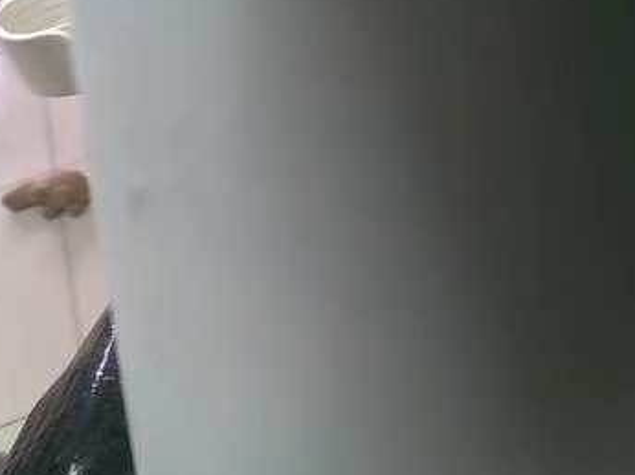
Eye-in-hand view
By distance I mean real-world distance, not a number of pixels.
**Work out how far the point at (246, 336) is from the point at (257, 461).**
approx. 11 mm

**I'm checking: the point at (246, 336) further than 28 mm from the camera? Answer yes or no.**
yes

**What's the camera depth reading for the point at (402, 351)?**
approx. 55 mm

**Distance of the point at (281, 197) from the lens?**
approx. 53 mm

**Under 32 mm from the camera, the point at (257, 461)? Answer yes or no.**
no

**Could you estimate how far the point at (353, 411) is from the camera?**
approx. 58 mm

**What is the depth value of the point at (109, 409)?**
approx. 68 mm

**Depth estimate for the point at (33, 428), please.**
approx. 70 mm

